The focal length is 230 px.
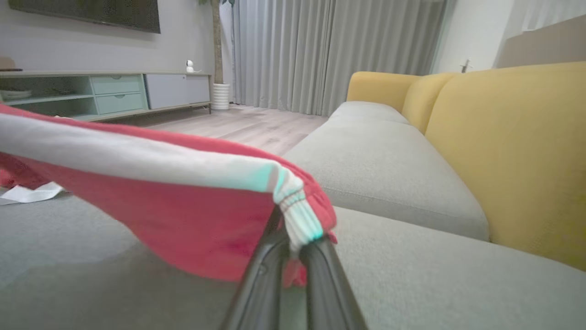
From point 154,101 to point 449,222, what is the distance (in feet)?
8.37

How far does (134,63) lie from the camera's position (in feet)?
7.32

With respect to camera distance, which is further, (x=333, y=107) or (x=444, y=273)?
(x=333, y=107)

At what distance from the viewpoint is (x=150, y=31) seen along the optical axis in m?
2.24

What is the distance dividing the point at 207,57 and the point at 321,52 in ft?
5.42

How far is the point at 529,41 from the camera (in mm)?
1010

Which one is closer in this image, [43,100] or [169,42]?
[43,100]

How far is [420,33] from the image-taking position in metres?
2.87

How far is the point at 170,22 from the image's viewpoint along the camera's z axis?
2.50 m

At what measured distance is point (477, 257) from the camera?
0.30 metres

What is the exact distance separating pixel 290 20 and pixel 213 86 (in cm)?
154.2

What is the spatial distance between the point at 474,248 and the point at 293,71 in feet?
12.29

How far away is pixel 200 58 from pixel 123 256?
3.49 m

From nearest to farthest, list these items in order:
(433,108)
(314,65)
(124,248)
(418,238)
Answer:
(124,248) → (418,238) → (433,108) → (314,65)

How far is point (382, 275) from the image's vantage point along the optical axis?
0.24 meters

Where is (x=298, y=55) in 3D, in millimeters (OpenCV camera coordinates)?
(76, -1959, 3434)

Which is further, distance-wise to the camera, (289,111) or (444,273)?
(289,111)

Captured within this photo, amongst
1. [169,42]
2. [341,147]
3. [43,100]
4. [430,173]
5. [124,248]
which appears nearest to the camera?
[124,248]

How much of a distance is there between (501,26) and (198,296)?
6.590ft

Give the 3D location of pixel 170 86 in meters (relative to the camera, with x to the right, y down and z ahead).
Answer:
(-1.270, -0.997, 2.298)

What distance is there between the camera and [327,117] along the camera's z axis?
3530mm

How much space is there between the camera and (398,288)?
0.755 feet

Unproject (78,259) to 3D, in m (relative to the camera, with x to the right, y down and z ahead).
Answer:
(-0.228, 0.081, 0.230)
